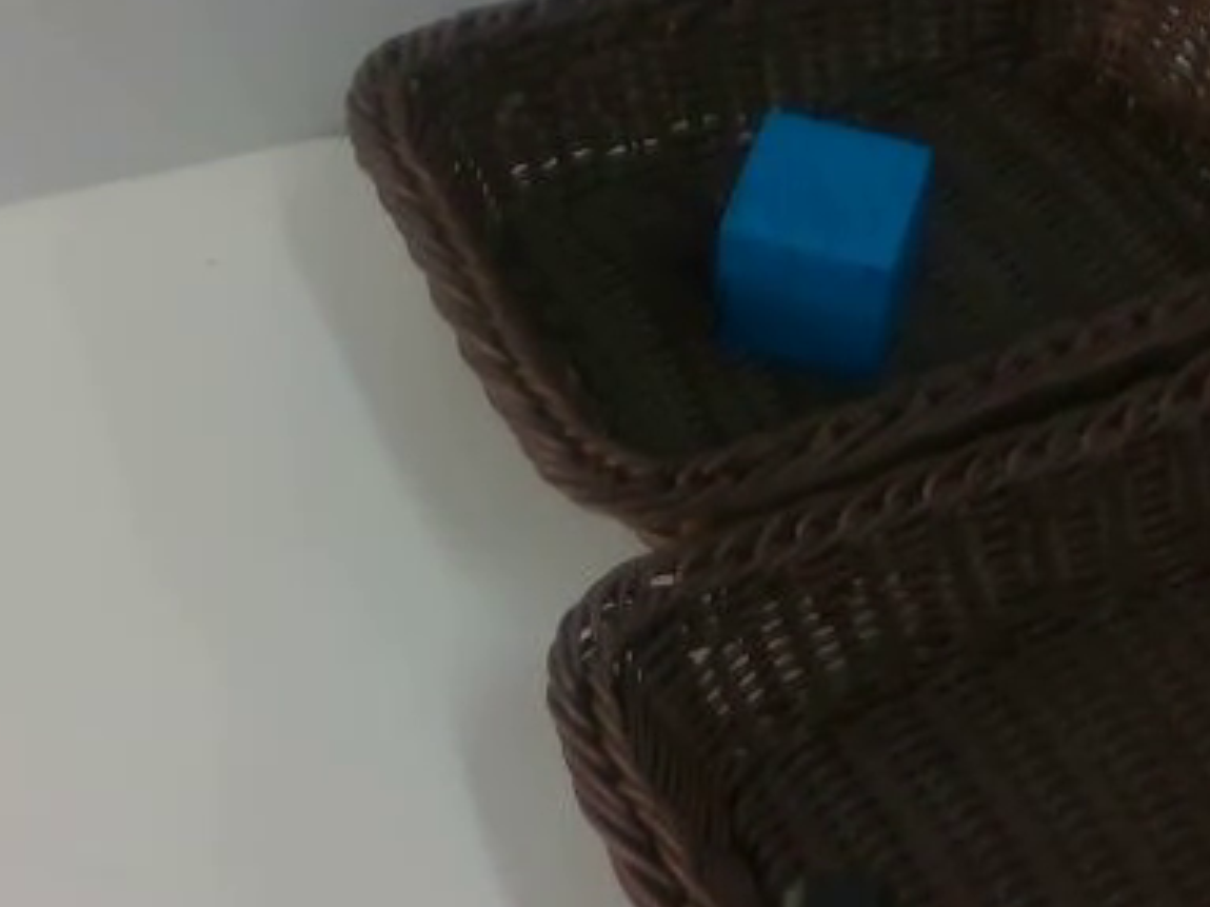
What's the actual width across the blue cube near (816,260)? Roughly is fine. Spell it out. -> Fifty-three millimetres.
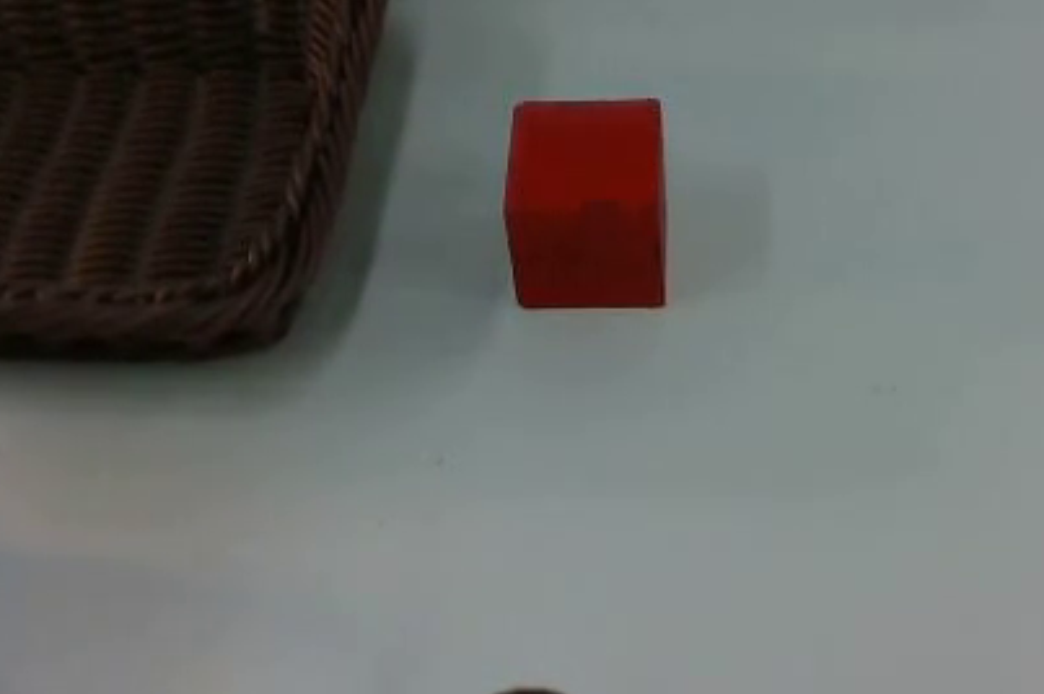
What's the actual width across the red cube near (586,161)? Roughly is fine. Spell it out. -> Forty-nine millimetres.
